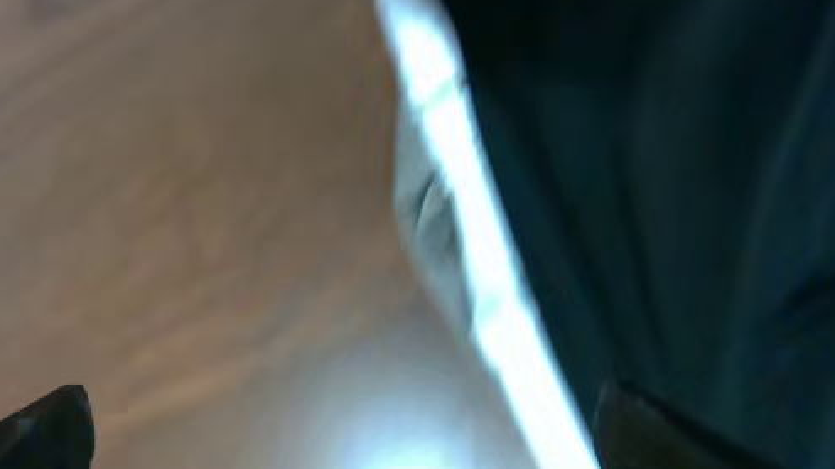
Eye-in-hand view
For the jaws to reach the dark cloth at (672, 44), they need to travel 15cm right, 4cm up and 19cm forward.
